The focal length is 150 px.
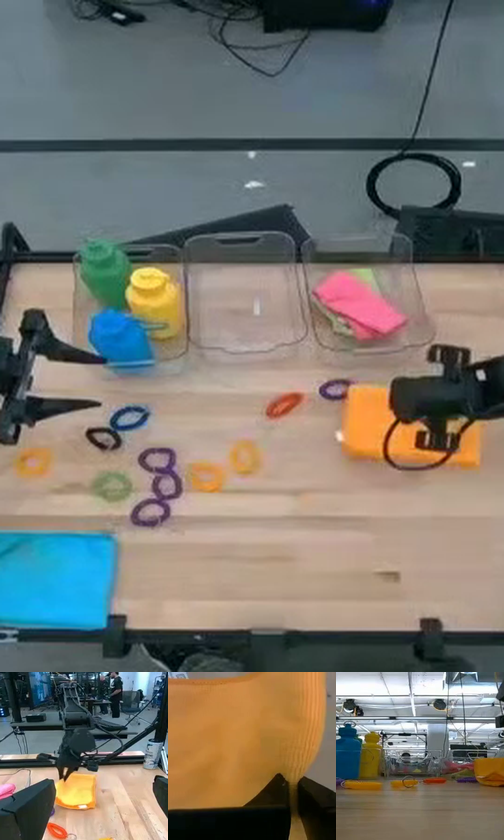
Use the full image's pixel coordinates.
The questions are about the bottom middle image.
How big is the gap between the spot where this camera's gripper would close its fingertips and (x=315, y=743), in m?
0.033

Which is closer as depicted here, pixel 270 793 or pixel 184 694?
pixel 270 793

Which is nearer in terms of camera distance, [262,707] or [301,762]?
[301,762]

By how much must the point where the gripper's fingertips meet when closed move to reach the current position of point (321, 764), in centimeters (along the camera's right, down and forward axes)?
(5.1, -0.9, 5.5)

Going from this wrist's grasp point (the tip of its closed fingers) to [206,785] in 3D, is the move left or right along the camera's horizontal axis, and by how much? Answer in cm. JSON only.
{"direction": "left", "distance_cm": 6.9}

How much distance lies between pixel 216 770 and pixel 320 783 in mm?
111

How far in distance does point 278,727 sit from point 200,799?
97 millimetres

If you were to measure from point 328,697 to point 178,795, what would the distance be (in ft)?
0.619

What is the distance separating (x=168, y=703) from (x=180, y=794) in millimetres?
84

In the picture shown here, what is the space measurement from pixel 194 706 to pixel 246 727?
5.2cm

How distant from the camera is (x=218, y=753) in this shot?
0.153 metres

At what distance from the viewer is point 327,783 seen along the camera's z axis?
0.527 feet

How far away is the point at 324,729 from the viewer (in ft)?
0.536

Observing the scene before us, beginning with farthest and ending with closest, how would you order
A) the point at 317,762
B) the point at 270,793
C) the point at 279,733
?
the point at 317,762, the point at 279,733, the point at 270,793

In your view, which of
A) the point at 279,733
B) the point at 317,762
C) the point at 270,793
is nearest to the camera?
the point at 270,793

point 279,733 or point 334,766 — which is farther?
point 334,766

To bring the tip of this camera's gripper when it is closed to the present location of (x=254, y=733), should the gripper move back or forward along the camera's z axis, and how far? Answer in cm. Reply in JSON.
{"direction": "forward", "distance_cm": 4.1}

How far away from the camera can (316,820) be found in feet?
0.191

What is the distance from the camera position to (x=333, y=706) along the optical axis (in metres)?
0.167

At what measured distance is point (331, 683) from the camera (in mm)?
168

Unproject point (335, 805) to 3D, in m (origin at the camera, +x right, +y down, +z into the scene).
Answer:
(0.032, 0.019, 0.054)

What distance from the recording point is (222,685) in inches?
6.11

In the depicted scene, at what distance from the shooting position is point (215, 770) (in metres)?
0.152

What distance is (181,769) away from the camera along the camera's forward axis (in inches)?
5.85

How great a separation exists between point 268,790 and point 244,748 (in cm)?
8.2

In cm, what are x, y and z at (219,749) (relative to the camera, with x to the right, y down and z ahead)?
(-3.1, -0.6, 15.3)

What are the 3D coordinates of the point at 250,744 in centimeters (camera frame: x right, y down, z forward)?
(-0.1, -1.1, 14.8)
